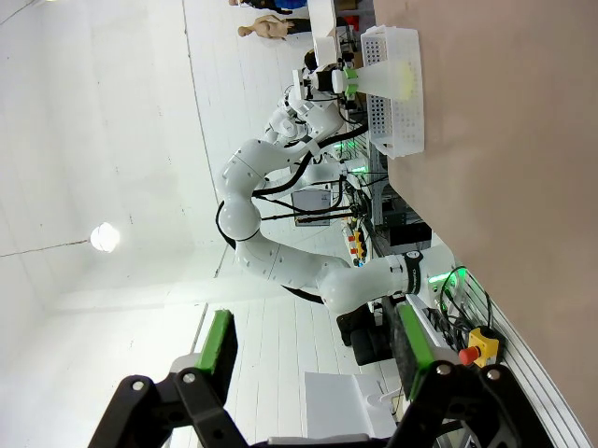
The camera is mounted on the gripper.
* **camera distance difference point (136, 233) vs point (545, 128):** 400.6 cm
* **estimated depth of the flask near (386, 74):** 64.2 cm
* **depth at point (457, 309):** 86.1 cm
